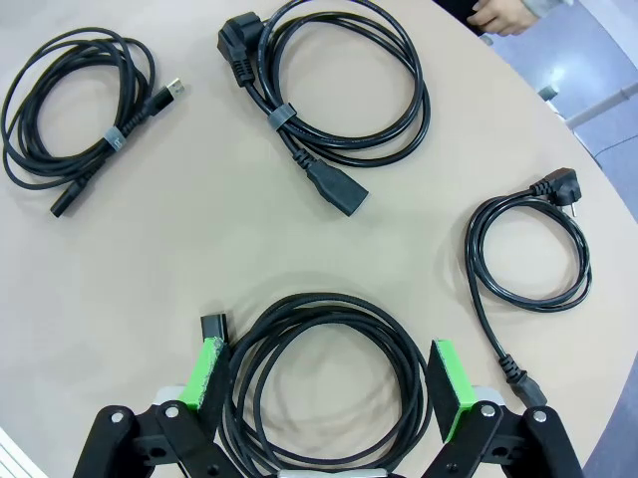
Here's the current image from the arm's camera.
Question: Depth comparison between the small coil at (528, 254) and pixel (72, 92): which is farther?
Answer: The small coil at (528, 254).

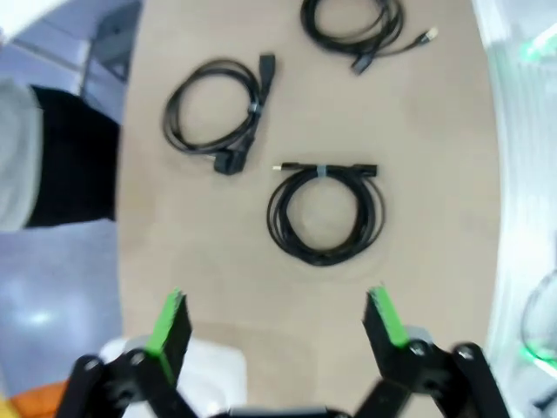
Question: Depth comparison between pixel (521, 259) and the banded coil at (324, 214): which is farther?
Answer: Pixel (521, 259).

